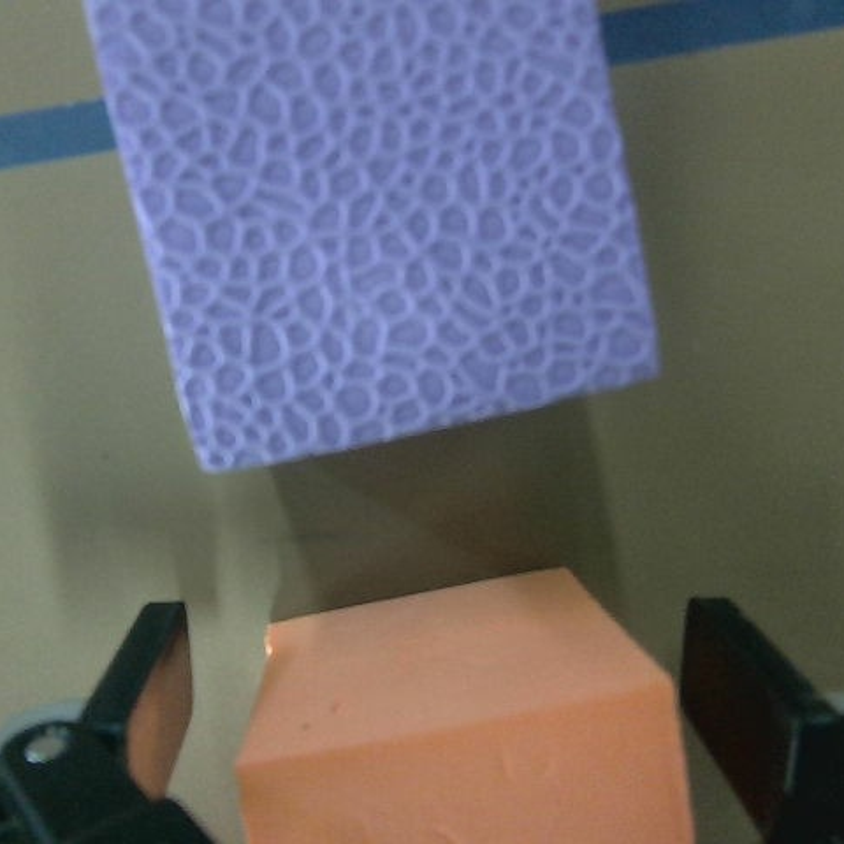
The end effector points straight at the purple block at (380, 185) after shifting 1.0 centimeters left and 7.8 centimeters up.
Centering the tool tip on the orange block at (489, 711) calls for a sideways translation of 0.5 centimeters right.
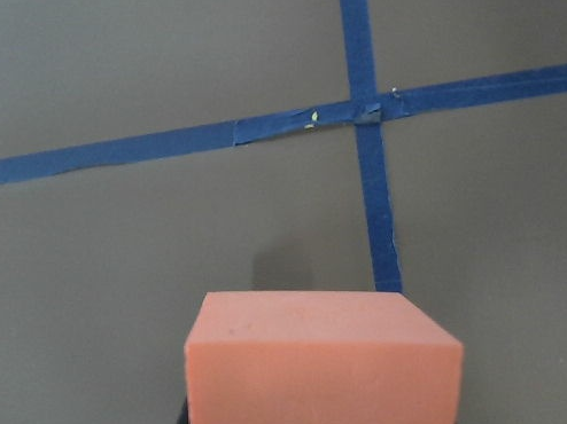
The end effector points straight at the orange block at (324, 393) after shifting 0.1 centimeters right and 2.6 centimeters up.
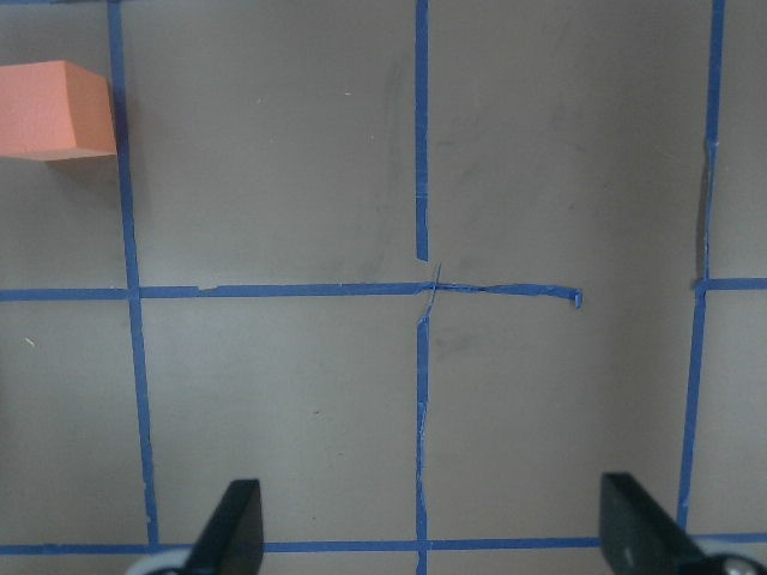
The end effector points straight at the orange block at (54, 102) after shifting 24.7 centimeters left and 16.4 centimeters up.
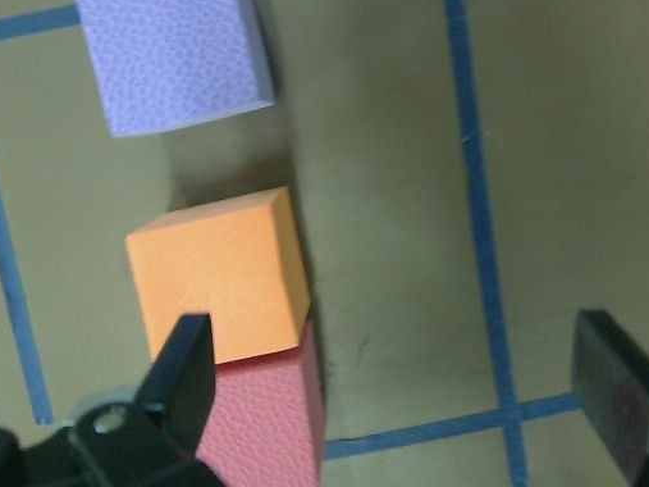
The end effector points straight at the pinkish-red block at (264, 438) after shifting 4.9 centimeters left and 8.8 centimeters down.
